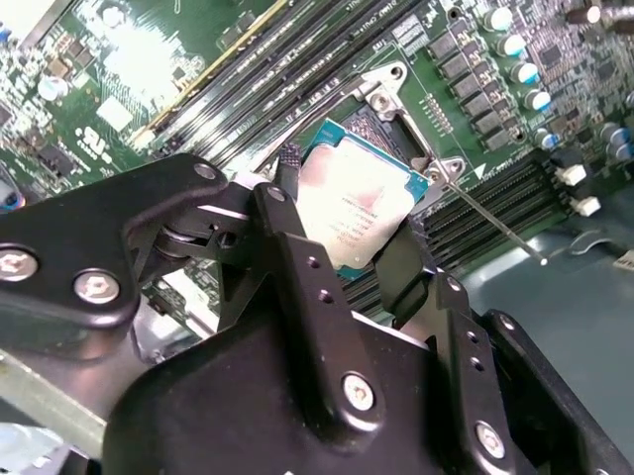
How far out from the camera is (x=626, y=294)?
16.6 centimetres

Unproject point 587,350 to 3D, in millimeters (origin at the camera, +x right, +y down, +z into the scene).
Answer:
(111, 47, 159)

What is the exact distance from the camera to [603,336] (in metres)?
0.16

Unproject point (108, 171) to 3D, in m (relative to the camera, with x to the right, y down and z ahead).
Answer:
(-0.106, -0.033, 0.200)

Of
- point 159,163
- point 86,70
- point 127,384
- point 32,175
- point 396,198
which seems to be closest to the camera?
point 127,384

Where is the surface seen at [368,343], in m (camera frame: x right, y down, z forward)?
(0.011, 0.023, 0.083)

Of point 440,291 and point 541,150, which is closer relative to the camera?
point 440,291

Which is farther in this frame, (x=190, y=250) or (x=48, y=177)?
(x=48, y=177)

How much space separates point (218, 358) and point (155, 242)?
47 mm

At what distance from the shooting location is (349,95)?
0.590 feet

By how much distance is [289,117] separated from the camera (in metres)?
0.18

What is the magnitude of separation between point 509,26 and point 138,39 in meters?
0.16

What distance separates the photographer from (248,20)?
16.5cm

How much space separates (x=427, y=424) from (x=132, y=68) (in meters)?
0.18

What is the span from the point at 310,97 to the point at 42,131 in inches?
5.22

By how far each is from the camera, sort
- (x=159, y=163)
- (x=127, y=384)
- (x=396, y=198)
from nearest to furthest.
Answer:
(x=127, y=384), (x=159, y=163), (x=396, y=198)

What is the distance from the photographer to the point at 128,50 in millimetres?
172

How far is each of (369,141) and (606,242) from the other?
0.12 m

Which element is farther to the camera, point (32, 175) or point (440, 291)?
point (32, 175)

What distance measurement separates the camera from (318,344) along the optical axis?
0.07 meters

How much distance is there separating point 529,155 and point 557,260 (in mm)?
57

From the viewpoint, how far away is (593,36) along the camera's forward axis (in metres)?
0.17

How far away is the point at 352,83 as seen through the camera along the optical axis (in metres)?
0.18
